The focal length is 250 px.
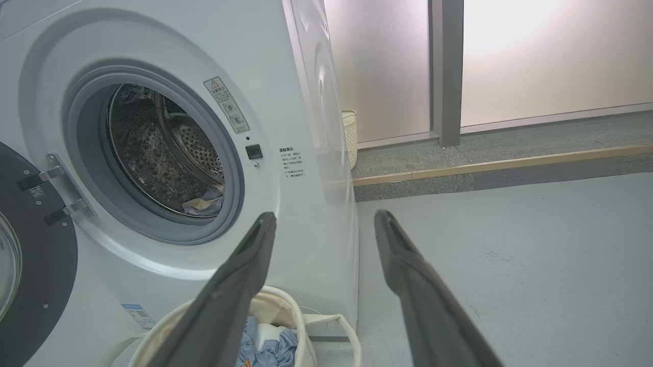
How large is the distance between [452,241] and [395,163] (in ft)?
1.445

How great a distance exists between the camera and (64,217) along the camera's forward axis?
0.457 metres

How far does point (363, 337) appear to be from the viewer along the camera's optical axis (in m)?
0.581

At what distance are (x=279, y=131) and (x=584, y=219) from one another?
1.017 meters

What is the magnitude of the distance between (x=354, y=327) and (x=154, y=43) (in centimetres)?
65.1

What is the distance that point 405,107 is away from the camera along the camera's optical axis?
1.283 meters

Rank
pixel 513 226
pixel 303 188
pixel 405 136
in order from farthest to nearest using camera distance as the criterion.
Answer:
pixel 405 136
pixel 513 226
pixel 303 188

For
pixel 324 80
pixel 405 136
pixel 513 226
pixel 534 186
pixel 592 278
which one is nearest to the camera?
pixel 324 80

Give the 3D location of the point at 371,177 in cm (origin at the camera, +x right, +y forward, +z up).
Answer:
(20.0, 108.6, 2.4)

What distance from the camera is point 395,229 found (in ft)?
0.320

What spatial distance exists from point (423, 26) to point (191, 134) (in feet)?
3.540

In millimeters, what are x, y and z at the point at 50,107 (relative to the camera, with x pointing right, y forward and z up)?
(-461, 399, 128)

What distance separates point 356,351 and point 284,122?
1.251 feet

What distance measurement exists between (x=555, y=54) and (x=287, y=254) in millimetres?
1416

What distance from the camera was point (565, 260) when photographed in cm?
66.6

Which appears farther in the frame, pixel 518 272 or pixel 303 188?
pixel 518 272

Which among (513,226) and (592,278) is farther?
(513,226)

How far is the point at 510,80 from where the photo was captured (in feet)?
3.732

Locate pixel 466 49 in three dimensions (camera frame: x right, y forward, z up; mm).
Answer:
(636, 1105, 598)

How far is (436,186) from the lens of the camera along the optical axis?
1067mm

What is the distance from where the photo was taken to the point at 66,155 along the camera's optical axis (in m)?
0.441

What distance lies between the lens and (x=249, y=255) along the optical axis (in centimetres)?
8.3

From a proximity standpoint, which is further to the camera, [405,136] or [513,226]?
[405,136]
